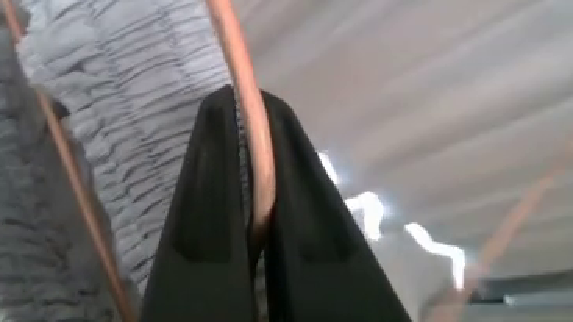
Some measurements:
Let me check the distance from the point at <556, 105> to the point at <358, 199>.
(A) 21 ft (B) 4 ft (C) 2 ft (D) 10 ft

C

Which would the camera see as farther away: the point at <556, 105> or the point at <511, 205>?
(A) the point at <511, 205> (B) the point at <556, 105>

A

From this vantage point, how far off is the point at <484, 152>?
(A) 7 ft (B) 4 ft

B

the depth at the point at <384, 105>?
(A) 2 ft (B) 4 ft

B

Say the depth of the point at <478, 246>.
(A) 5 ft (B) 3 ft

A

